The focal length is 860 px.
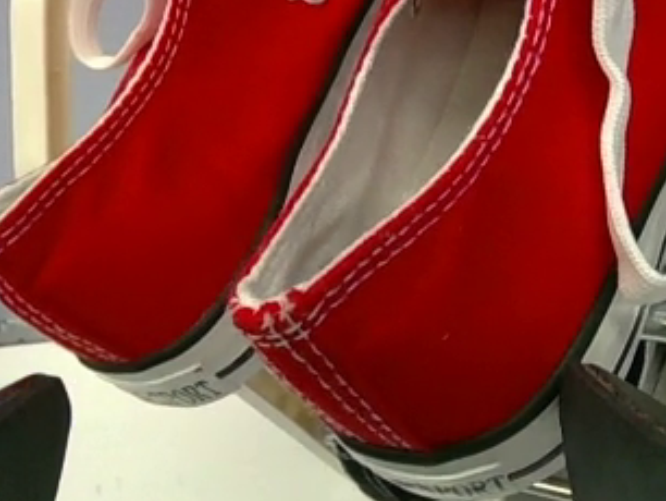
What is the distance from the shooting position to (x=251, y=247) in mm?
210

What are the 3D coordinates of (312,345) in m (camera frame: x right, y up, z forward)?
(-0.003, -0.014, 0.130)

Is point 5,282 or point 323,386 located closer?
point 323,386

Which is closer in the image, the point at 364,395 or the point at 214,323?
the point at 364,395

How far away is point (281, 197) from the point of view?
0.711ft

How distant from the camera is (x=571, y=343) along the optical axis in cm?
14.6

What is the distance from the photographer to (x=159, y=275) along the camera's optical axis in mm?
198

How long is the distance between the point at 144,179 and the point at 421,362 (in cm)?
8.9

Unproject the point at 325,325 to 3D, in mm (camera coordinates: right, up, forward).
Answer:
(-1, -11, 129)

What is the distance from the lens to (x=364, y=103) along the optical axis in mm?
149

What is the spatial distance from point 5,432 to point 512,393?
80mm

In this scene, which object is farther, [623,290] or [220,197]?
[220,197]

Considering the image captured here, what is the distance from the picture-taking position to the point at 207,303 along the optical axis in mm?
205

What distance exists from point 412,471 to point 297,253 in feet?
0.15

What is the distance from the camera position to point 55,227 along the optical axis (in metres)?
0.19

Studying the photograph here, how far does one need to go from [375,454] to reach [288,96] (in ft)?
0.33

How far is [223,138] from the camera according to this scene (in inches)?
8.16

